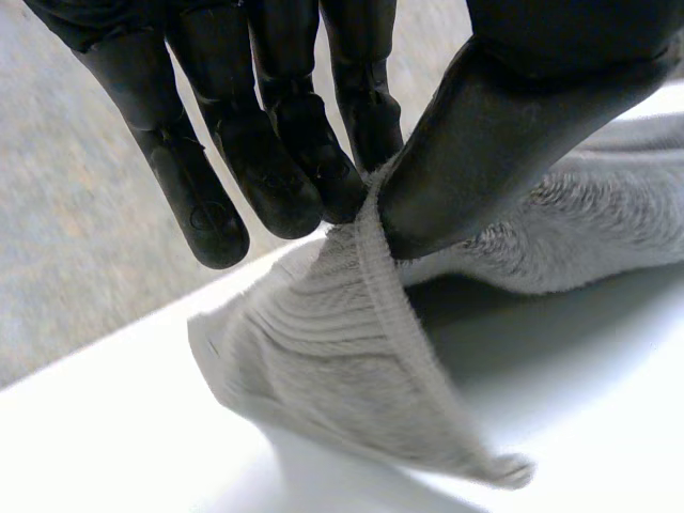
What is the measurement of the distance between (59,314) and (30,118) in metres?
0.235

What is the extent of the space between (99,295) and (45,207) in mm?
123

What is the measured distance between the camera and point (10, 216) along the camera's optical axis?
0.479 metres

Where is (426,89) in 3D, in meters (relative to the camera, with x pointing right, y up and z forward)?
(0.148, 0.302, 0.739)

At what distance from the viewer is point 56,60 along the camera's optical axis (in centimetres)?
47.6

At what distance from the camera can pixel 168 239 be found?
57.3 centimetres

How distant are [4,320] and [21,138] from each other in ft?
0.701

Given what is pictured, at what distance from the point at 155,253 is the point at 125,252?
0.120 feet

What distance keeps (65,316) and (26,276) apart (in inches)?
2.59

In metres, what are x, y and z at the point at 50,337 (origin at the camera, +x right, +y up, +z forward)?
(-0.365, -0.096, 0.519)

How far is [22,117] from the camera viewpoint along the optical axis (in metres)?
0.470

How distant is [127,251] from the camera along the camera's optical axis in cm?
54.9

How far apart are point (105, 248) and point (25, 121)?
166 mm

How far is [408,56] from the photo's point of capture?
2.315 feet

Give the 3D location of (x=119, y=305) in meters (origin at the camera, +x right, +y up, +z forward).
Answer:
(-0.297, -0.060, 0.553)

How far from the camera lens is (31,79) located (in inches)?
18.43

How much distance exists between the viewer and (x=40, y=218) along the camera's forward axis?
1.621 ft

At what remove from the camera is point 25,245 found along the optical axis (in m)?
0.491
